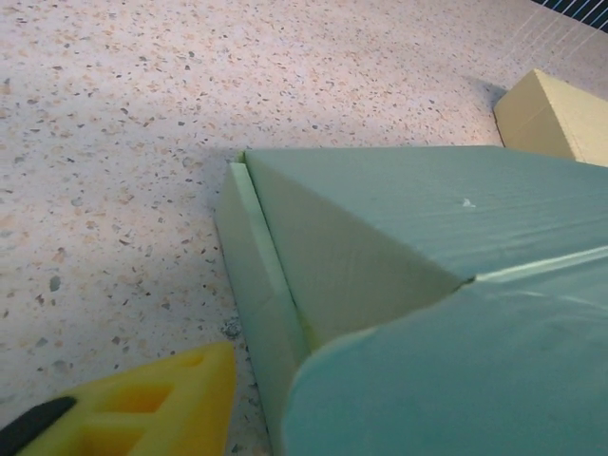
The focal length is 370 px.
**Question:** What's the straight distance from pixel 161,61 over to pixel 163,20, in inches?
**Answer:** About 1.4 in.

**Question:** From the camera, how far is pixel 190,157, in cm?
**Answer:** About 17.3 cm.

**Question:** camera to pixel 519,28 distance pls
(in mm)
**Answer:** About 409 mm.

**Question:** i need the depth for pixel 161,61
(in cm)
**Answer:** About 19.5 cm.

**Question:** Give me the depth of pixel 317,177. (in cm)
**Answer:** About 10.5 cm.

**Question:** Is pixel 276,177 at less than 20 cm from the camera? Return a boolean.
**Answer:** True

